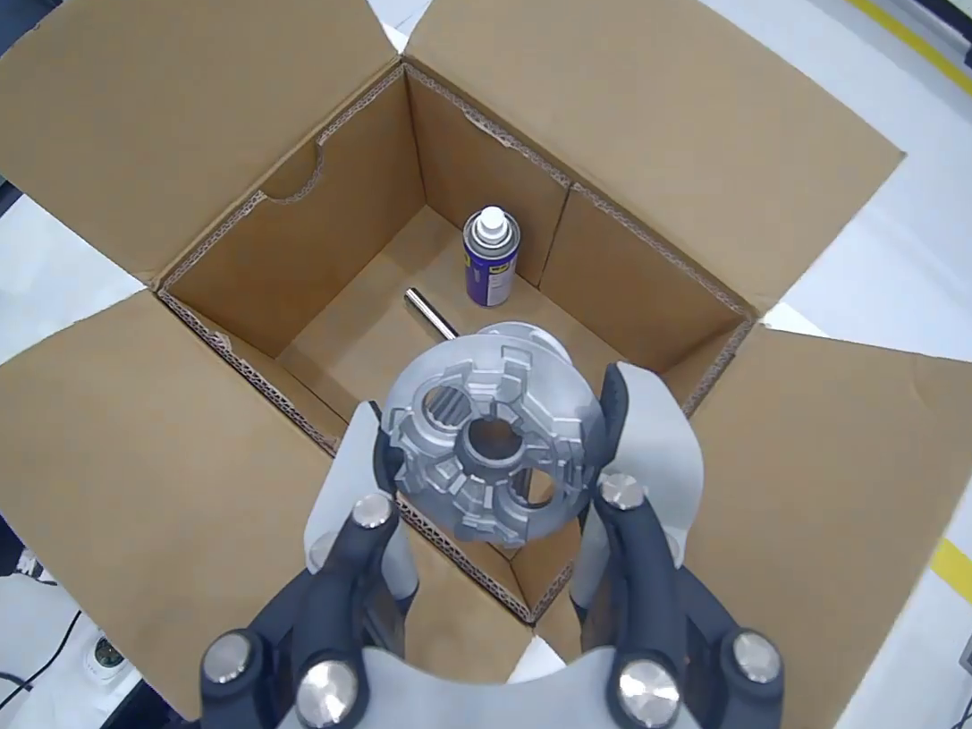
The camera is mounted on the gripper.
Measure the width of the round metal can from the image. Report lengths in centimeters. No need to be exact. -> 4 cm
